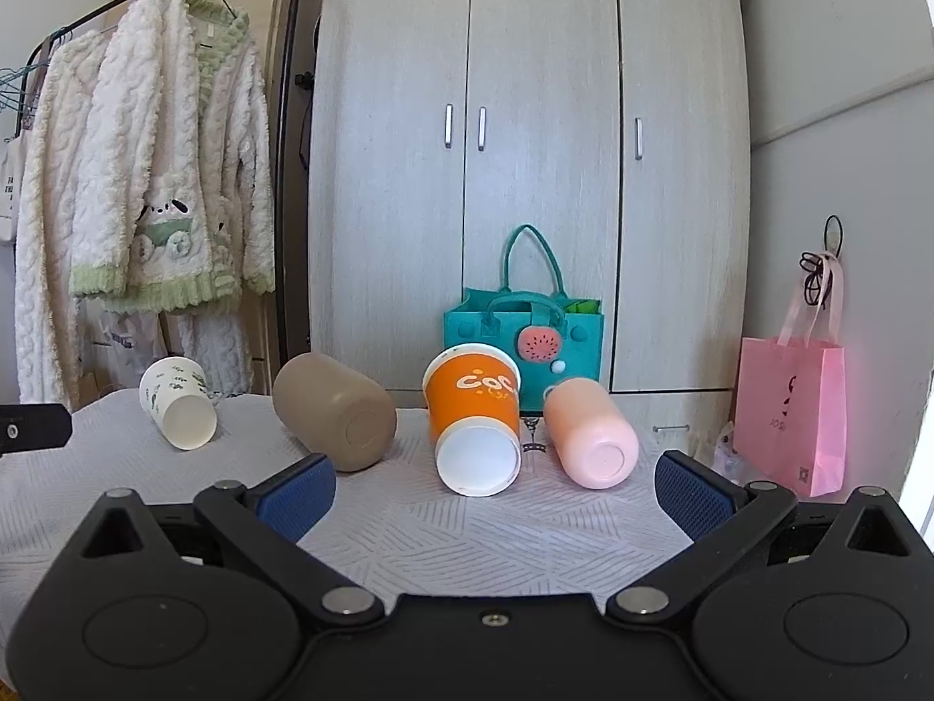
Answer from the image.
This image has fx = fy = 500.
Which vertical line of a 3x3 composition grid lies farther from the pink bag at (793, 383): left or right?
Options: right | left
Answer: left
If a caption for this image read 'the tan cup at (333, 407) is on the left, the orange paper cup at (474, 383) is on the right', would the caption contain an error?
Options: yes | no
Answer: no
